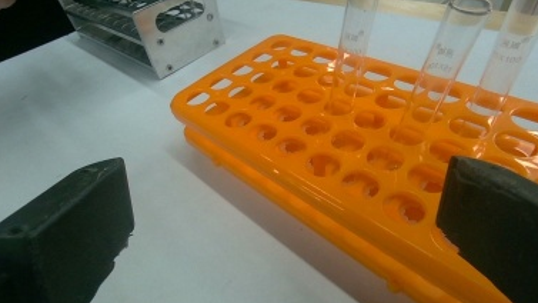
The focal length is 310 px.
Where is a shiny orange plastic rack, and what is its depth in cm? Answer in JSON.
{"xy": [356, 180], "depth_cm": 15.6}
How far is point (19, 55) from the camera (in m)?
0.464
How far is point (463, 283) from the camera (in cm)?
11.4
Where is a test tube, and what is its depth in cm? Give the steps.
Location: (525, 33)
Edge pixels: (495, 46), (524, 59)
Size in the image = √((524 - 495)² + (59 - 46)²) = 32 px
Physical size ≈ 1.4 cm
Distance from the camera = focal length · physical size / size in the image = 310 · 1.4 / 32 = 13.6 cm
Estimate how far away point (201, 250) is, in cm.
19.4
